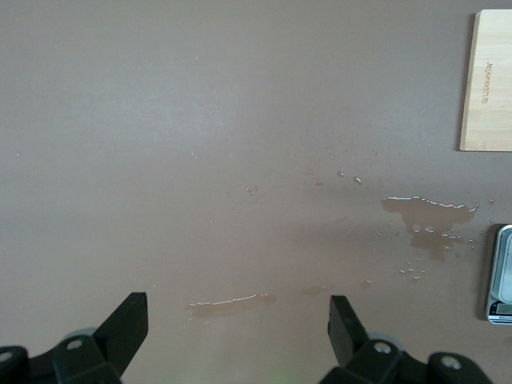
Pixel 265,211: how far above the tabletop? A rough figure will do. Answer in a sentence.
Its height is 0 cm.
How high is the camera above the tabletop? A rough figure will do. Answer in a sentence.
It's 60 cm up.
